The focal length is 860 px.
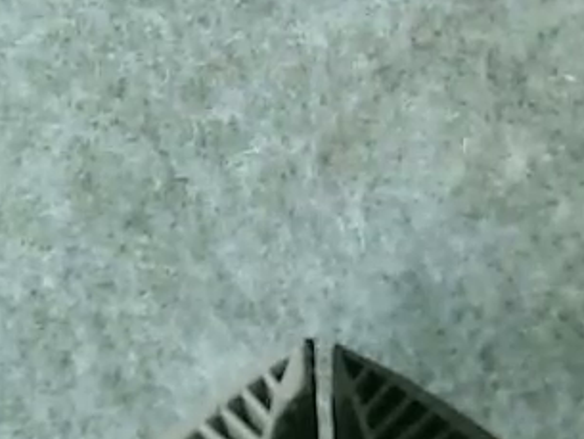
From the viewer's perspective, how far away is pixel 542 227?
0.488 ft

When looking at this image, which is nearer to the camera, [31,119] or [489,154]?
[489,154]

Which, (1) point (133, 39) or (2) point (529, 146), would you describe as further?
(1) point (133, 39)

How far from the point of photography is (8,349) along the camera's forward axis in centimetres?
16.6

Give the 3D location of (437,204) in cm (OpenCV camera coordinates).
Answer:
(2.6, -0.3, 15.4)

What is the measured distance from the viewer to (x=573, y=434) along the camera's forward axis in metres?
0.140

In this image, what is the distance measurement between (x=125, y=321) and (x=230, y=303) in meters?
0.020

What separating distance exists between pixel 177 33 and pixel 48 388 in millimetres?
71

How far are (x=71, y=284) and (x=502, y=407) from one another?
0.268ft

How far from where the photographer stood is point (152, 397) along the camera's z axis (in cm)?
15.8

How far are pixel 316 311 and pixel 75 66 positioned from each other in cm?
6.8

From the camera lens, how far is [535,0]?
0.160m

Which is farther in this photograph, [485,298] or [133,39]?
[133,39]

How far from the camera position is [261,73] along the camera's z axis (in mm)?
168

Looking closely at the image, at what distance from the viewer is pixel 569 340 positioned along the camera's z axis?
0.470ft

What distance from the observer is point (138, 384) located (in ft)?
0.521

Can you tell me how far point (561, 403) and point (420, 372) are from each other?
25 millimetres

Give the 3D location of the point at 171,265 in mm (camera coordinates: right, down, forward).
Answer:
(-22, 9, 163)

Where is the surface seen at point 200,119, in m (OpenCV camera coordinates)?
(-0.017, -0.019, 0.168)

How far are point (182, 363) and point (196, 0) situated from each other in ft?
0.230

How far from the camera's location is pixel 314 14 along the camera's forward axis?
16.9cm
